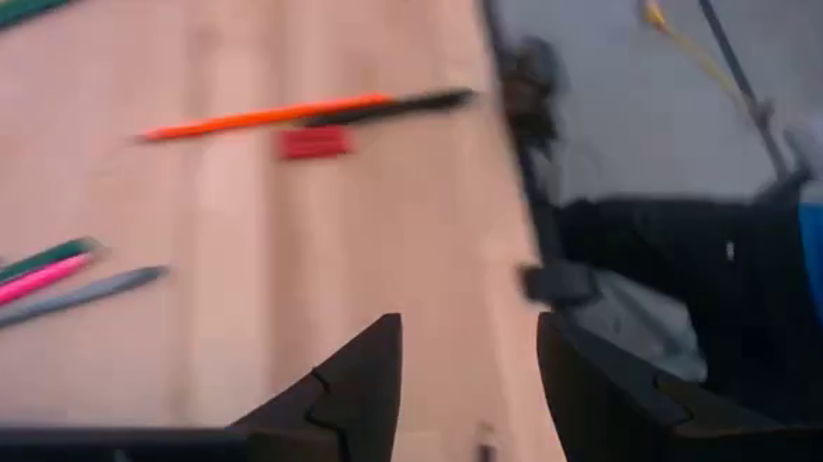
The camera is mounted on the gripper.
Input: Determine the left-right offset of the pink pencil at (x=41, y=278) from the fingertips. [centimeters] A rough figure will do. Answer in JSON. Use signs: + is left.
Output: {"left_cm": 21}
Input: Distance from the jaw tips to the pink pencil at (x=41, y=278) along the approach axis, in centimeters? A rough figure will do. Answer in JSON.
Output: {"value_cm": 12}
